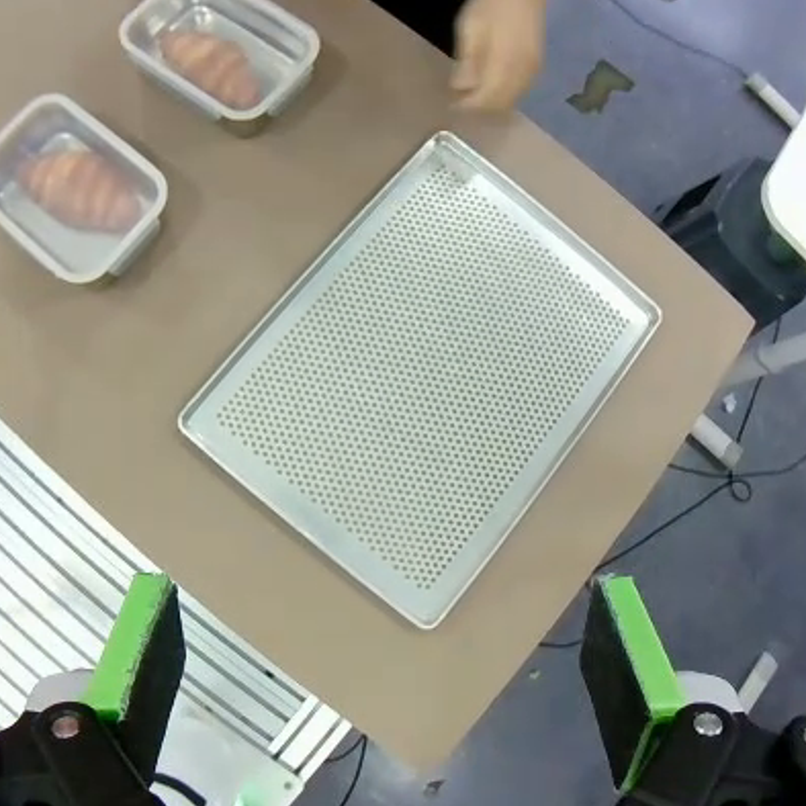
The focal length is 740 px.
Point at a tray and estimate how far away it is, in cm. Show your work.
Position in the image: (404, 404)
Edge pixels: (299, 530), (557, 221)
Size in pixels = √((557 − 299)² + (530 − 221)²) = 403 px
Real size ≈ 40.6 cm
Depth = focal length × real size / size in pixels = 740 × 40.6 / 403 = 74.6 cm
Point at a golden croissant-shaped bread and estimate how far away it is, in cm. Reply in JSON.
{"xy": [76, 185], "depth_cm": 65.5}
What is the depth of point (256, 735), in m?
0.764
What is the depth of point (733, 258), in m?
1.304
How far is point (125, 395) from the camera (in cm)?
67.1
